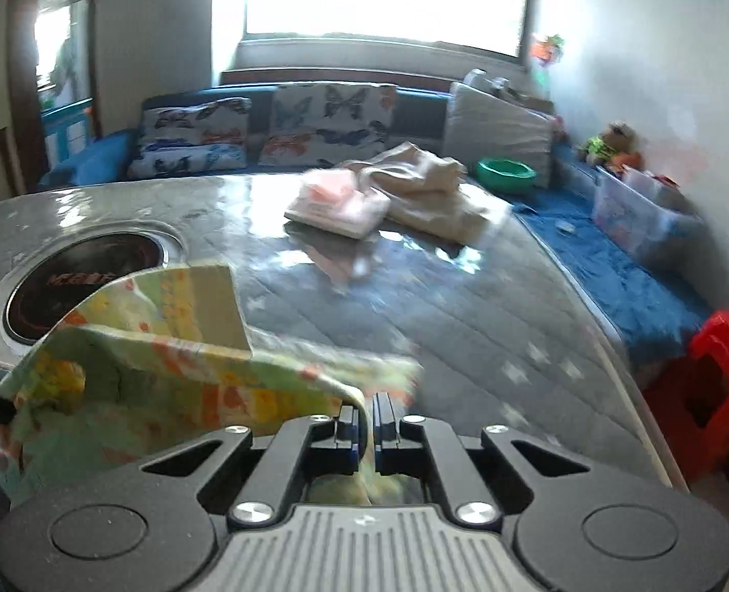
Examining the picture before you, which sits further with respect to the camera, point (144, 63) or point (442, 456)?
point (144, 63)

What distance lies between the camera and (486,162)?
1.70m

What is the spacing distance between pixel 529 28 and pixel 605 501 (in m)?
3.26

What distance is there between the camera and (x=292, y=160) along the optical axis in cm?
177.6

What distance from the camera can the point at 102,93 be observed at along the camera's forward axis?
1697 mm

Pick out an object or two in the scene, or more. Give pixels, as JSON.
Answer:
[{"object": "clear storage box", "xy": [636, 216]}, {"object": "garment", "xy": [185, 365]}, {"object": "red stool", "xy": [719, 380]}]

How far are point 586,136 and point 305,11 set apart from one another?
209.8cm

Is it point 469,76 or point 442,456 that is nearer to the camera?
point 442,456

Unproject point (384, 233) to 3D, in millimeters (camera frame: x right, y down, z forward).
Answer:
(26, -83, 502)

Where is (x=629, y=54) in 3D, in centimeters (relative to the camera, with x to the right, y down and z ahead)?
(134.8, -125.7, 129.5)

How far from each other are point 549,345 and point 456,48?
2.82m

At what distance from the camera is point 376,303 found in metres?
0.38

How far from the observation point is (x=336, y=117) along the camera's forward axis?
5.789 feet

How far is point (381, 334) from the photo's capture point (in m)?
0.34

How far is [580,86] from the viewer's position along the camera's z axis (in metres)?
1.78

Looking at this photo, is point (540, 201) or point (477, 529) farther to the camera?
point (540, 201)

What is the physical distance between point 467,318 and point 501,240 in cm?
20.5

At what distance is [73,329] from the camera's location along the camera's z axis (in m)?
0.16
